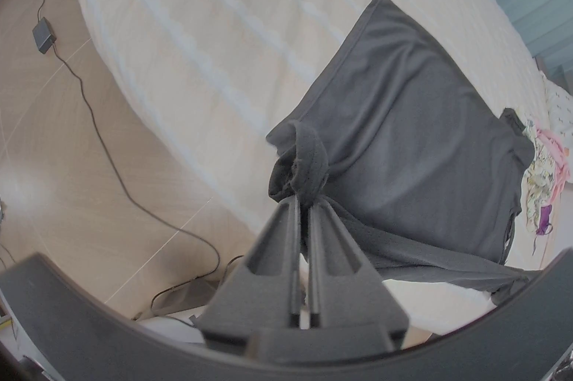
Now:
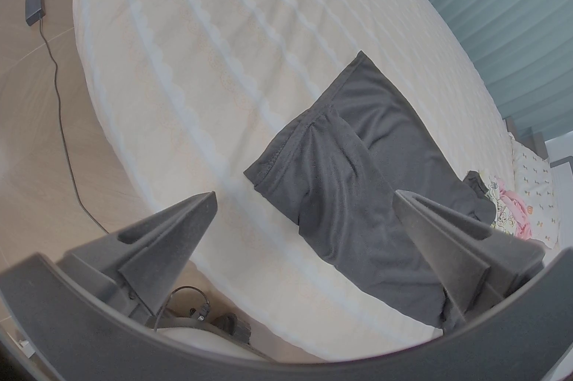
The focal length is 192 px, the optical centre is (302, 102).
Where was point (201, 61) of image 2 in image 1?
[220, 25]
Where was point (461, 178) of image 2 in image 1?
[498, 115]
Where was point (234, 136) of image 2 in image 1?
[267, 88]
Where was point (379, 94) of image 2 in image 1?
[403, 32]
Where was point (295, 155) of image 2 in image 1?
[329, 98]
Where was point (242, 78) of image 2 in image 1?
[263, 33]
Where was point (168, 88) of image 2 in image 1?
[193, 56]
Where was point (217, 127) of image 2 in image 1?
[248, 82]
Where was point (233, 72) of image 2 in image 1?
[254, 29]
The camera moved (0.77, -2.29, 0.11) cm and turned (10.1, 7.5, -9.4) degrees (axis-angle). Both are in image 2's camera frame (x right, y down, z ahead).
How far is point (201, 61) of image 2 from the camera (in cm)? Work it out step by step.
In image 1: (220, 25)
Lens distortion: too large to triangulate
Depth ≈ 20.2 cm
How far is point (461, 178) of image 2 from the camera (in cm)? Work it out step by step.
In image 1: (498, 115)
Lens distortion: too large to triangulate
Depth ≈ 37.1 cm
